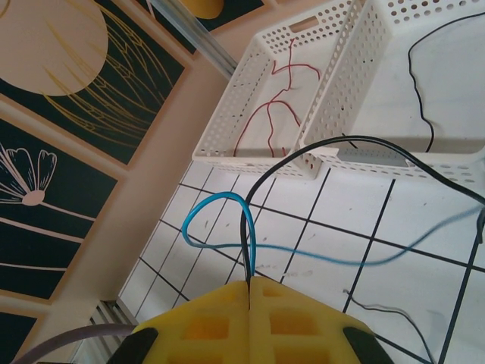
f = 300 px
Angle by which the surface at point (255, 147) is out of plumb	90 degrees
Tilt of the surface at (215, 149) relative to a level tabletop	89 degrees
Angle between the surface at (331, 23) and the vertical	7 degrees
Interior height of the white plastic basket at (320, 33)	8 centimetres
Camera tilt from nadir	53 degrees
